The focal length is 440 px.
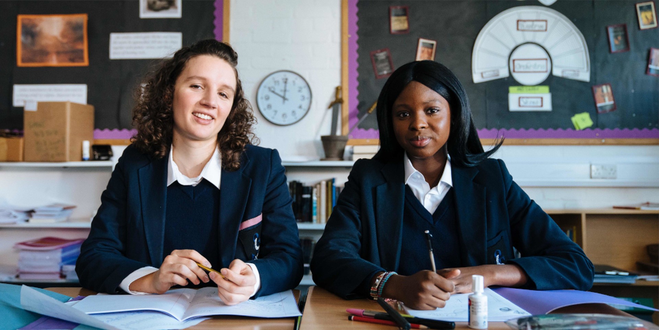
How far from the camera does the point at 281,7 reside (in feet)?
10.5

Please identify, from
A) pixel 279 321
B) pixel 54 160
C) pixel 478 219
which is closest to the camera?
pixel 279 321

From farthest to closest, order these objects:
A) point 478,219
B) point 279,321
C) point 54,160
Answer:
1. point 54,160
2. point 478,219
3. point 279,321

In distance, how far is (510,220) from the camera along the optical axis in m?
1.30

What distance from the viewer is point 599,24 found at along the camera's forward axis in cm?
309

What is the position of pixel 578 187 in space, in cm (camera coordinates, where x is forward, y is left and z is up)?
(308, -173, -16)

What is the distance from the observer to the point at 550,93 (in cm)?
310

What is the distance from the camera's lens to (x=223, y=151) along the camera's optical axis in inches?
55.4

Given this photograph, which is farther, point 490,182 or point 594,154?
point 594,154

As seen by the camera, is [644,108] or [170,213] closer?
[170,213]

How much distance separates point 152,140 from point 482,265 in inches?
41.3

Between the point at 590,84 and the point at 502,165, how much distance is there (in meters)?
2.23

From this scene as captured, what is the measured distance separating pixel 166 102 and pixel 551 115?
2652mm

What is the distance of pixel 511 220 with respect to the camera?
130 centimetres

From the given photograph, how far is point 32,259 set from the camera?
283 centimetres

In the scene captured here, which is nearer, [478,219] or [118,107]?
[478,219]

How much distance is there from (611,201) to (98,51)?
12.5 feet

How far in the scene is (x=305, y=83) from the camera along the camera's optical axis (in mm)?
3188

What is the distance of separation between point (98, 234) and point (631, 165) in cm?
324

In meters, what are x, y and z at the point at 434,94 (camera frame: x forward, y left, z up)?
(1.30, -0.31, 0.21)

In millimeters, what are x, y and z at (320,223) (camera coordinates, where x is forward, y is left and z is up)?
(2908, 62, -381)

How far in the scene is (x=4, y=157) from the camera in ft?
9.73

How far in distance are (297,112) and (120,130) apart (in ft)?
4.24
